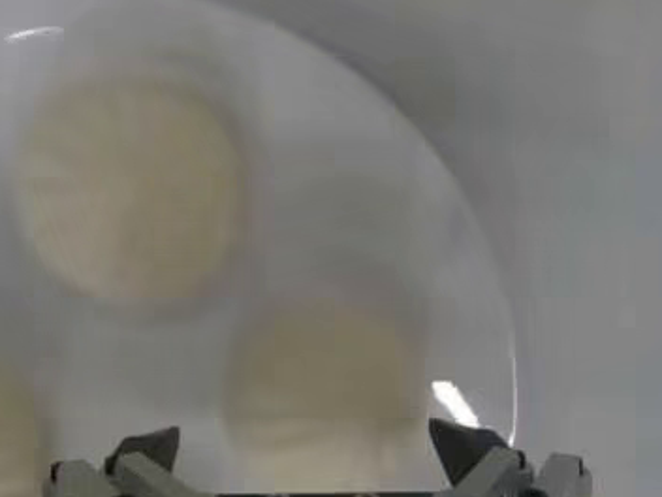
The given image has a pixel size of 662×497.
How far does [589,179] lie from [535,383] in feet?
0.329

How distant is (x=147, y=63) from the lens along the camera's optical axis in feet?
0.732

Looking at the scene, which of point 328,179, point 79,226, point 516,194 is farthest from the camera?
point 516,194

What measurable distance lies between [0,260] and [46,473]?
81 mm

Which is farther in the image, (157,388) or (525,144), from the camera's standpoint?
(525,144)

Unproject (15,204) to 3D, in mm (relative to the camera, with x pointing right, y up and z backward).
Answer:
(-114, 16, -216)

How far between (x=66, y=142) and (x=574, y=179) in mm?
227

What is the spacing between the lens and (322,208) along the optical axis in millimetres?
252

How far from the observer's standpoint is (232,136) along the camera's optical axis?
0.240 metres

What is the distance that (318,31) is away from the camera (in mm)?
265

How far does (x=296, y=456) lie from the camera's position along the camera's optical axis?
250mm

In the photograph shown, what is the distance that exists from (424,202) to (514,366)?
0.257 ft

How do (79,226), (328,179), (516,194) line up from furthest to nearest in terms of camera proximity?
(516,194), (328,179), (79,226)

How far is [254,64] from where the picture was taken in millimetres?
232

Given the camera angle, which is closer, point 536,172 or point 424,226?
point 424,226

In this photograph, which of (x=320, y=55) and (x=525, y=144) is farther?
(x=525, y=144)

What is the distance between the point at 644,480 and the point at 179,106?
0.289 metres

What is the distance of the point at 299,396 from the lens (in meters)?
0.251

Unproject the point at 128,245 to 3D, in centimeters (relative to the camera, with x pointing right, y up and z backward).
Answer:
(-7.7, 0.1, -23.1)

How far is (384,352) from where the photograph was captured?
259 millimetres

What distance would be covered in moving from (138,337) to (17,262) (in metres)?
0.052

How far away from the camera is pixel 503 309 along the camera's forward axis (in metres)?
0.259

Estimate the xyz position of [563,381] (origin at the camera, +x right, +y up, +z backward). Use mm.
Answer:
(110, -64, -302)
